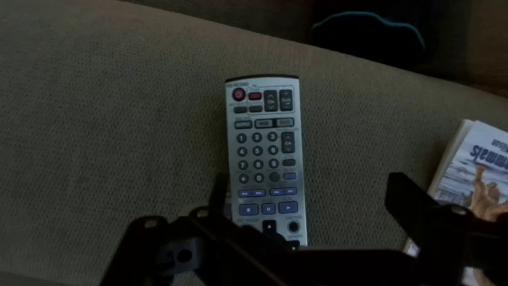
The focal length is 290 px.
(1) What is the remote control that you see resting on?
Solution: The remote control is resting on a tan, fabric-like surface.
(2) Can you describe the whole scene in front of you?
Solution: A silver remote control with many buttons lies on a tan, fabric-like surface in dim light. A printed book or magazine is partly visible at the right, and a dark item with a teal stripe is at the top. Parts of my black gripper show along the bottom.
(3) What would a ruler say the remote controller at (266, 159) is, lengthwise? Use a full sentence.
Solution: Taking its longest dimension, the remote controller at (266, 159) measures about 10.8cm.
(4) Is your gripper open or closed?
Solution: It is open.
(5) Do you know how wide the remote controller at (266, 159) is? Use a full sentence.
Solution: Side to side, the width of the remote controller at (266, 159) is about 5.3cm.
